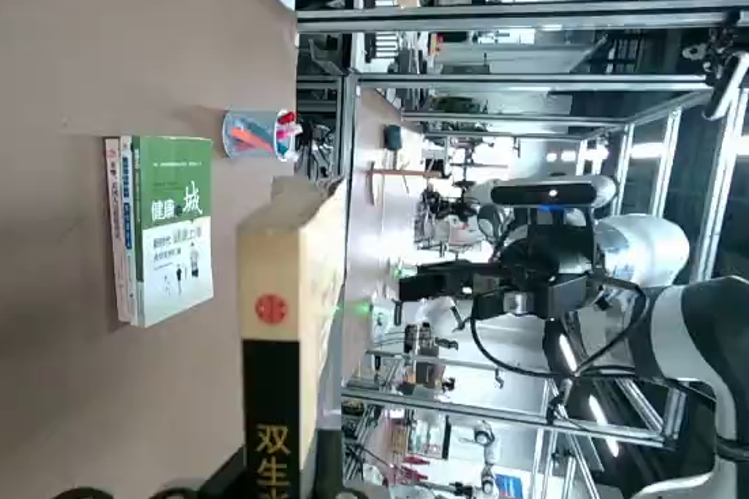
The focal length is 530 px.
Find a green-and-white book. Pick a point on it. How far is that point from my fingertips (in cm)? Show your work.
Where the fingertips would meet: at (293, 457), depth ≈ 15.6 cm
Green-and-white book: at (170, 163), depth ≈ 68.1 cm
Ahead = object depth - fingertip depth = 68.1 - 15.6 = 52.5 cm
Right of the fingertips ≈ -18.7 cm
Down from the fingertips ≈ -20.9 cm
Total distance = √(ahead² + right² + down²) = √(52.5² + (-18.7)² + (-20.9)²) = 59.5 cm
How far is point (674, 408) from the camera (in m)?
1.723
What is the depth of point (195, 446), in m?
0.924
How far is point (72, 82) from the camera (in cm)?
56.1
